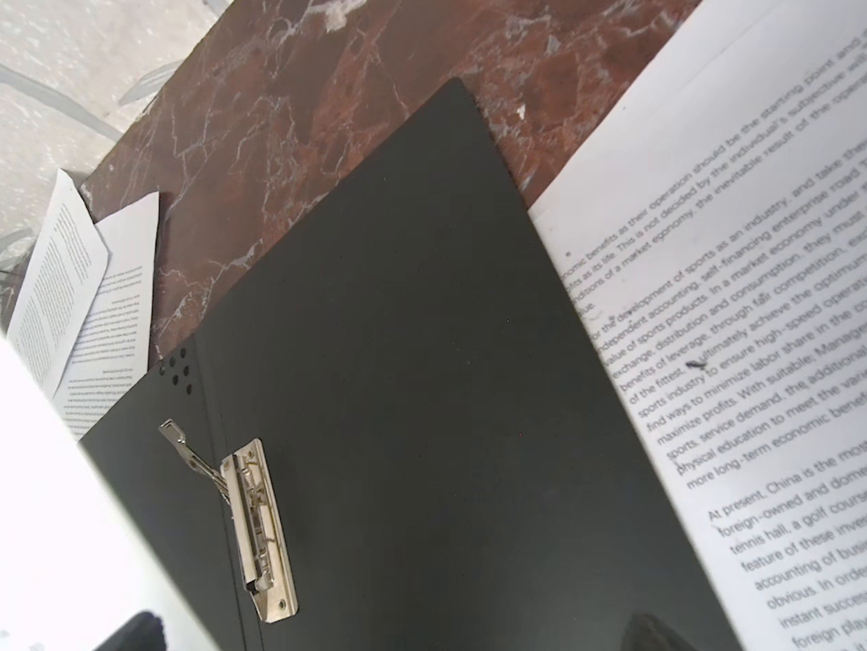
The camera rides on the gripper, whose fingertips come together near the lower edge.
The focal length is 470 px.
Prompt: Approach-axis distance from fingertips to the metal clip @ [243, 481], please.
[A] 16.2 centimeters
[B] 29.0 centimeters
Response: A

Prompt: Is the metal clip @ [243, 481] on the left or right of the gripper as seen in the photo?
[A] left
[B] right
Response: A

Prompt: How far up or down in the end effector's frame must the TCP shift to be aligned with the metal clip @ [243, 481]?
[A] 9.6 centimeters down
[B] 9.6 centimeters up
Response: A

